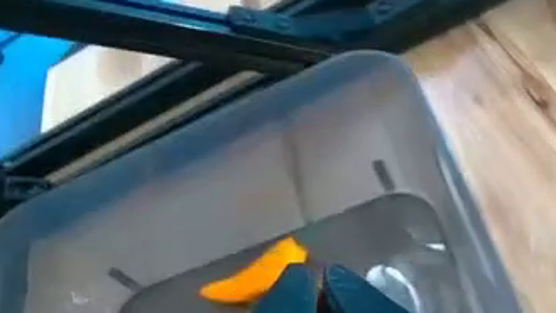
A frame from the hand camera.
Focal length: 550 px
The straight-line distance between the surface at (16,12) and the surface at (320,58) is 15 centimetres.
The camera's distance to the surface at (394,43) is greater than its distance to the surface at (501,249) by 8 centimetres.
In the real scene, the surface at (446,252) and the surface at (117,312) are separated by 17 centimetres, point to point.
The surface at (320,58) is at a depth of 30 centimetres.
